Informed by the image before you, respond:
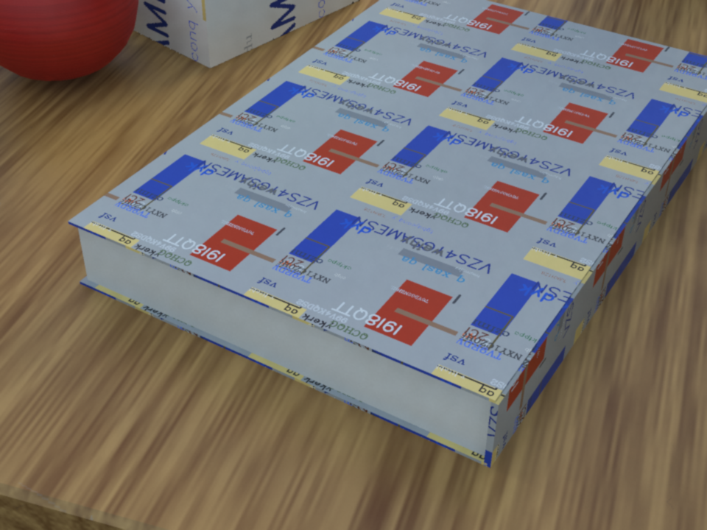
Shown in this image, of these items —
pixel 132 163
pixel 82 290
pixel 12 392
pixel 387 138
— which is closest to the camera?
pixel 12 392

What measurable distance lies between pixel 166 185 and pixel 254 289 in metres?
0.060

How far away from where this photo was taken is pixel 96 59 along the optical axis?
424mm

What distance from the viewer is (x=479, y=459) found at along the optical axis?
282 millimetres

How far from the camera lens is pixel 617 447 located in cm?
28.7

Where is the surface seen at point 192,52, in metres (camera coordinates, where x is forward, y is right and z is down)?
(0.453, -0.068, -0.089)

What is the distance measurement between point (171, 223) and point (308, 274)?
4.8cm

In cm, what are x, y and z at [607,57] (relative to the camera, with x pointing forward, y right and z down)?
(40.9, 9.7, -7.9)

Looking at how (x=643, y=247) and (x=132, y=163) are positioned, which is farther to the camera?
(x=132, y=163)

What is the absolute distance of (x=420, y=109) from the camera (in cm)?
37.8

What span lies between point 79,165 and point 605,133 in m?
0.188

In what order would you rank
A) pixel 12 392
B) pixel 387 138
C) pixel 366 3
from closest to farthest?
pixel 12 392 → pixel 387 138 → pixel 366 3

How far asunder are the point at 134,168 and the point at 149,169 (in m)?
0.047

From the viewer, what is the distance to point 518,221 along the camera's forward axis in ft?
1.069

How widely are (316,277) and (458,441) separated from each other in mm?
60

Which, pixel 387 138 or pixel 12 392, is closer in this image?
pixel 12 392

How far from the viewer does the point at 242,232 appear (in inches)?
12.60

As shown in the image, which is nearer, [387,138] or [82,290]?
[82,290]

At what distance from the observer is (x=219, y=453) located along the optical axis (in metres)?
0.284

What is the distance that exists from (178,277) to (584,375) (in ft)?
0.394

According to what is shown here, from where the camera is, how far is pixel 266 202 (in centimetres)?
33.2

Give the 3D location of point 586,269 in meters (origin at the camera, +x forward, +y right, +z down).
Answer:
(0.308, 0.067, 0.001)

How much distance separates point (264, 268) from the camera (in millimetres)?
307
